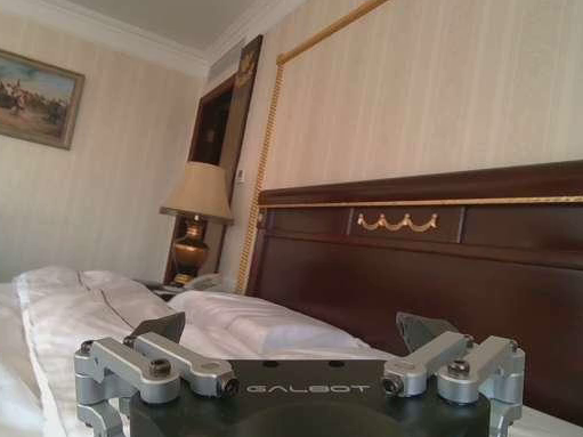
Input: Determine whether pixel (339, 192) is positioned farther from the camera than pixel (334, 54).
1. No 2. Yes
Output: 1
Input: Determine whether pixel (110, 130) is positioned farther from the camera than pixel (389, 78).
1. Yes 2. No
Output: 1
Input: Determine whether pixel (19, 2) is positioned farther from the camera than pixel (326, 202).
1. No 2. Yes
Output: 2
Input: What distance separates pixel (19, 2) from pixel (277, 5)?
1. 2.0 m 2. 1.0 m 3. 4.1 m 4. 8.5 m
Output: 1
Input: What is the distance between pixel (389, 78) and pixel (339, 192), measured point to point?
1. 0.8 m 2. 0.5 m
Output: 2
